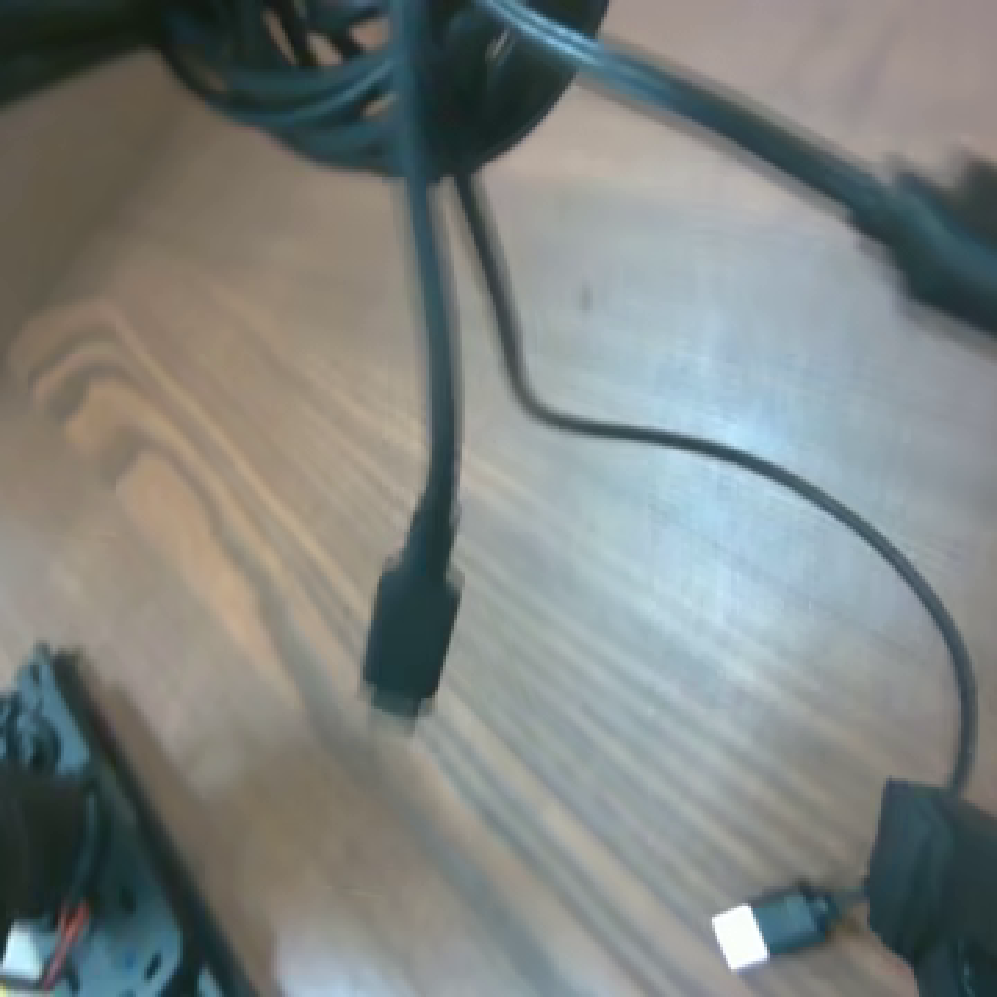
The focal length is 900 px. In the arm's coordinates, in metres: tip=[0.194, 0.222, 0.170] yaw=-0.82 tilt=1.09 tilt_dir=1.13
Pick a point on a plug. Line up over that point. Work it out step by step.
Plug: at (776, 926)
Going straight down, the gripper lands at: (885, 945)
Gap right in the picture: about -0.023 m
Gap up in the picture: about 0.004 m
Picture right, in the arm's axes = (cos(yaw), sin(yaw)) = (cos(-0.82), sin(-0.82)) = (0.682, -0.731)
Picture up, in the arm's axes = (-sin(yaw), cos(yaw)) = (0.731, 0.682)
Move = gap right * picture right + gap up * picture up = -0.023 * (0.682, -0.731) + 0.004 * (0.731, 0.682) = (-0.013, 0.020) m
Target = tip + move = (0.194, 0.222) + (-0.013, 0.020) = (0.181, 0.242) m
Length of the move = sqrt((-0.013)^2 + 0.020^2) = 0.024 m
Lined up already (within 0.02 m)? 0.024 >= 0.02, so no
